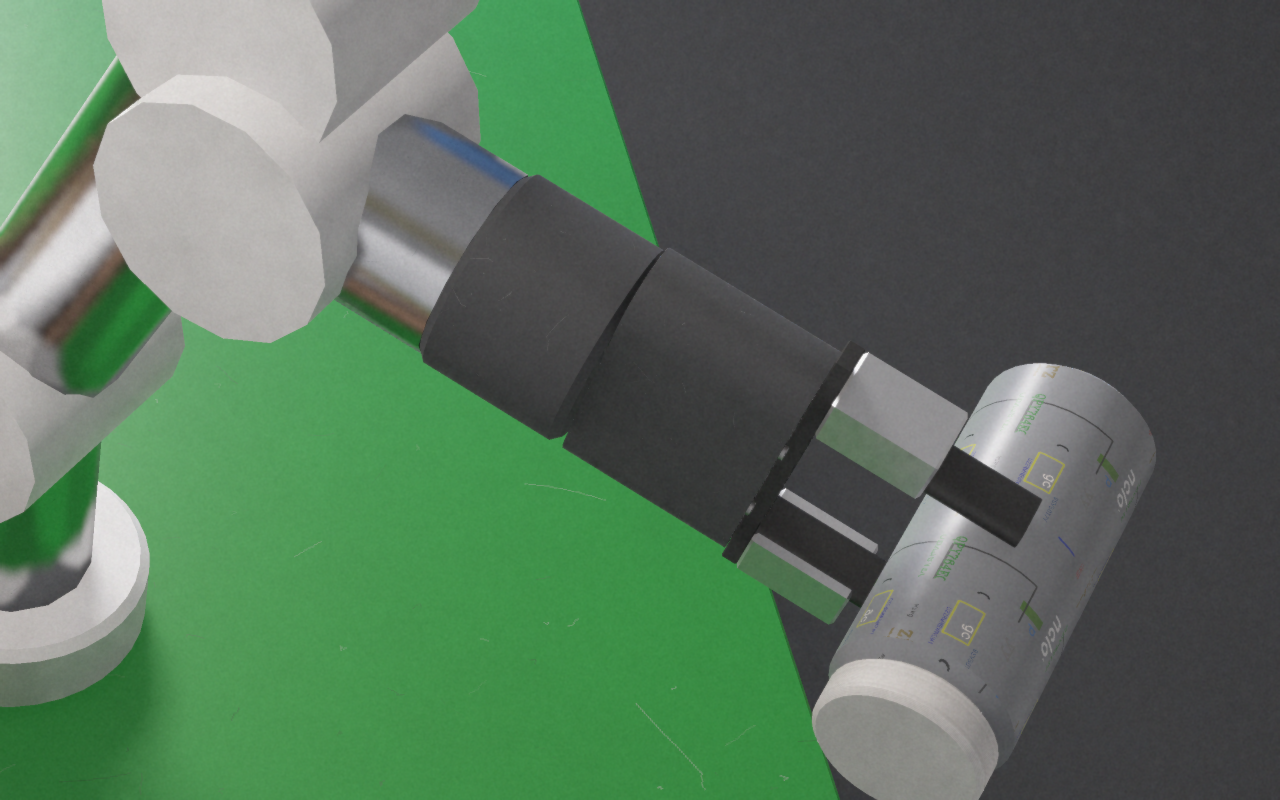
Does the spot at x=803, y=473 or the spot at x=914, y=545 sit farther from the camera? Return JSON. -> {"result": "spot at x=803, y=473"}
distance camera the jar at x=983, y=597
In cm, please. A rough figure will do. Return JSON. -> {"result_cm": 83}
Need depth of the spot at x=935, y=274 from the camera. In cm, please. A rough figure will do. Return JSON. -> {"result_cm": 253}
